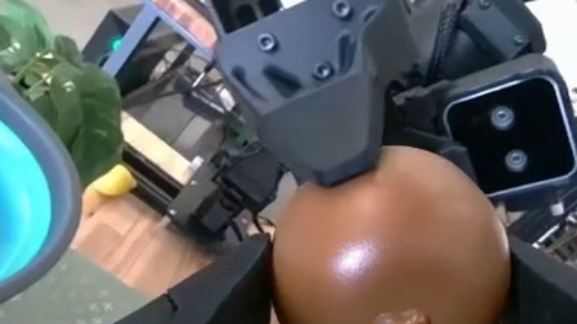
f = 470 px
- the spot at column 547, row 175 depth value: 6.9 inches.
- the spot at column 108, row 42–the spot at column 393, row 321 distance: 88.5 inches.
- additional distance the spot at column 108, row 42 beyond the spot at column 393, row 321: 80.3 inches.
- the spot at column 491, row 167 depth from viewpoint: 7.2 inches.
